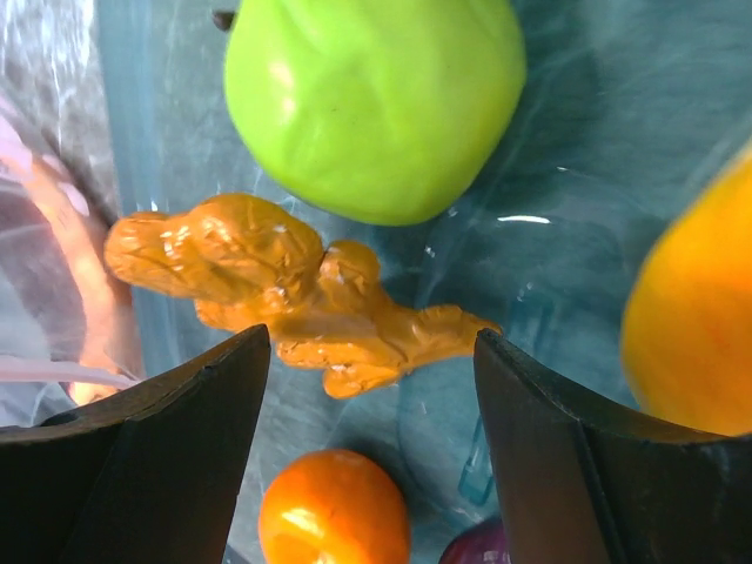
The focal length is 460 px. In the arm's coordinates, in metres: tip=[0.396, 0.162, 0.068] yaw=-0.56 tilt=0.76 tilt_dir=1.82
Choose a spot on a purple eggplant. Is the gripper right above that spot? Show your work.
Purple eggplant: pixel (482, 545)
Spot straight below the gripper: (395, 318)
Error right in the picture ≈ 0.040 m
Error up in the picture ≈ -0.084 m
Picture right, in the arm's axes = (cos(yaw), sin(yaw)) = (cos(-0.56), sin(-0.56)) = (0.847, -0.531)
Picture up, in the arm's axes = (-sin(yaw), cos(yaw)) = (0.531, 0.847)
Move = error right × picture right + error up × picture up = 0.040 × (0.847, -0.531) + (-0.084) × (0.531, 0.847) = (-0.011, -0.092) m
Target = tip + move = (0.396, 0.162) + (-0.011, -0.092) = (0.385, 0.070) m
Length of the move = √((-0.011)² + (-0.092)²) = 0.093 m
Lined up (within 0.02 m)? 0.093 ≥ 0.02, so no
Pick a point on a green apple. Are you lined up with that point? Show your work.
Green apple: pixel (371, 106)
Spot straight below the gripper: (395, 318)
Error right in the picture ≈ 0.016 m (as if seen from straight overhead; perspective puts the point's pixel left of the landing spot)
Error up in the picture ≈ 0.070 m
Picture right, in the arm's axes = (cos(yaw), sin(yaw)) = (cos(-0.56), sin(-0.56)) = (0.847, -0.531)
Picture up, in the arm's axes = (-sin(yaw), cos(yaw)) = (0.531, 0.847)
Move = error right × picture right + error up × picture up = 0.016 × (0.847, -0.531) + 0.070 × (0.531, 0.847) = (0.051, 0.051) m
Target = tip + move = (0.396, 0.162) + (0.051, 0.051) = (0.447, 0.213) m
Length of the move = √(0.051² + 0.051²) = 0.072 m
Lined up (within 0.02 m)? 0.072 ≥ 0.02, so no
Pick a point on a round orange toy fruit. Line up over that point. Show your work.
Round orange toy fruit: pixel (333, 510)
Spot straight below the gripper: (395, 318)
Error right in the picture ≈ -0.026 m
Error up in the picture ≈ -0.099 m
Picture right, in the arm's axes = (cos(yaw), sin(yaw)) = (cos(-0.56), sin(-0.56)) = (0.847, -0.531)
Picture up, in the arm's axes = (-sin(yaw), cos(yaw)) = (0.531, 0.847)
Move = error right × picture right + error up × picture up = -0.026 × (0.847, -0.531) + (-0.099) × (0.531, 0.847) = (-0.075, -0.070) m
Target = tip + move = (0.396, 0.162) + (-0.075, -0.070) = (0.321, 0.092) m
Length of the move = √((-0.075)² + (-0.070)²) = 0.103 m
Lined up already (within 0.02 m)? 0.103 ≥ 0.02, so no
